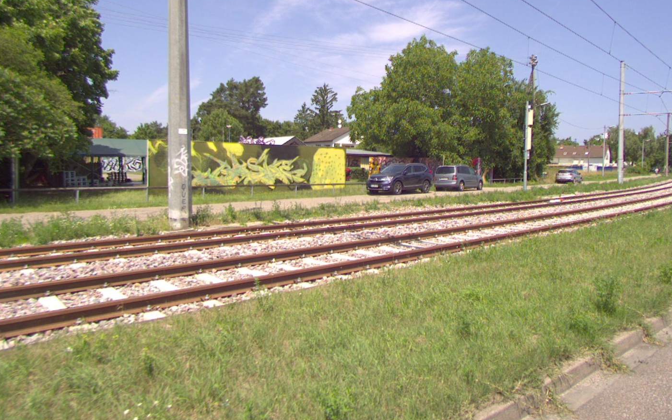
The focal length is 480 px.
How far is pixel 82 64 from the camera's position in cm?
2763

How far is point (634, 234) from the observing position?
8939 millimetres

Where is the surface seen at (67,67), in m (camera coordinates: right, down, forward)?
(-15.84, -8.06, 27.36)

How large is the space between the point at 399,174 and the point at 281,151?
967cm

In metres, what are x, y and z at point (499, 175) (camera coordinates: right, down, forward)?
(16.06, -3.27, 46.98)

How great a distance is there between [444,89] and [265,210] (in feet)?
111

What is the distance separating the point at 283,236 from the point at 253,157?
20950mm

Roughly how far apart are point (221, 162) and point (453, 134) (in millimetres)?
22420

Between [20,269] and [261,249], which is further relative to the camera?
[261,249]

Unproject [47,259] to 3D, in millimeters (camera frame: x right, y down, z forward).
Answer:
(-4381, 727, 7212)

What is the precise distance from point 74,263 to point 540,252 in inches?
274

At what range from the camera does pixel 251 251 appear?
854 cm

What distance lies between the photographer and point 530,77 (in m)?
45.1

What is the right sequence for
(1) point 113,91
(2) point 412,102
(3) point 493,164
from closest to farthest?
(1) point 113,91 → (2) point 412,102 → (3) point 493,164

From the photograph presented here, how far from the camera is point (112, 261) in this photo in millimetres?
7418

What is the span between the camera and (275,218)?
13.2 meters

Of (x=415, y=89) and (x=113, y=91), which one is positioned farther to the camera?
(x=415, y=89)

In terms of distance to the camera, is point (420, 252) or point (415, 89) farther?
point (415, 89)

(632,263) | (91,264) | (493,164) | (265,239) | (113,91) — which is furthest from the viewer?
(493,164)

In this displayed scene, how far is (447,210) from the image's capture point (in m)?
16.9

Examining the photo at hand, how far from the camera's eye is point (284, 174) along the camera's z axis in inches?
1267

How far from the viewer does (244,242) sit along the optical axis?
9514 millimetres

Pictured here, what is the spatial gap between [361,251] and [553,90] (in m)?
45.2
